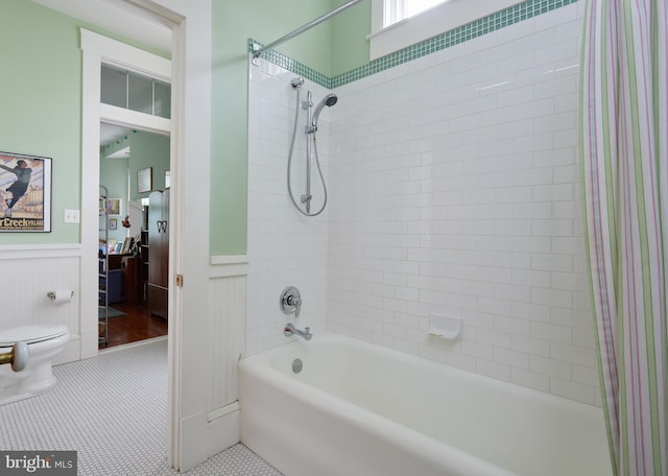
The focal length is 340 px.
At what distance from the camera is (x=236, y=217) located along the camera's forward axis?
1.83 metres

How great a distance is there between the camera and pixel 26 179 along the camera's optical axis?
266 centimetres

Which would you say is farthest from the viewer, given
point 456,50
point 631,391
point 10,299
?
point 10,299

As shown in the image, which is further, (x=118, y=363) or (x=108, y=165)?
(x=108, y=165)

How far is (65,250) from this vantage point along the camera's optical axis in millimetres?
2834

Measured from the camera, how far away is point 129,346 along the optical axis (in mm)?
3289

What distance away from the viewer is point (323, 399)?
1.40m

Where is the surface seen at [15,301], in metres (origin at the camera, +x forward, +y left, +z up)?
(2.62, 2.45, -0.48)

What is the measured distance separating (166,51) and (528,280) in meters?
3.79

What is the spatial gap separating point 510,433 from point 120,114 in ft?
12.2

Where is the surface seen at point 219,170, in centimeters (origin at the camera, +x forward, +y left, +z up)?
(175, 59, 35)

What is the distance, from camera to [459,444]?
1.62 m

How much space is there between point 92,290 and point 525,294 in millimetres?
3304

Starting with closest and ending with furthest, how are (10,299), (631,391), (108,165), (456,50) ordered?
1. (631,391)
2. (456,50)
3. (10,299)
4. (108,165)

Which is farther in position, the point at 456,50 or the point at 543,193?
the point at 456,50

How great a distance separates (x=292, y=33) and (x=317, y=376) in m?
1.90

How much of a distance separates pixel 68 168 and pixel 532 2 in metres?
3.40

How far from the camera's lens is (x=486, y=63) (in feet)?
5.41

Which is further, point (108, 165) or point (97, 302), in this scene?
point (108, 165)

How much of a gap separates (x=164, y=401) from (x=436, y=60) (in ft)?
8.72

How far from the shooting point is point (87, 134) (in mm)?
2893

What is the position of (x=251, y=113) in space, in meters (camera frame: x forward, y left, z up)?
(1.88, 0.46, 0.69)

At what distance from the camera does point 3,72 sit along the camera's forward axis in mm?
2551
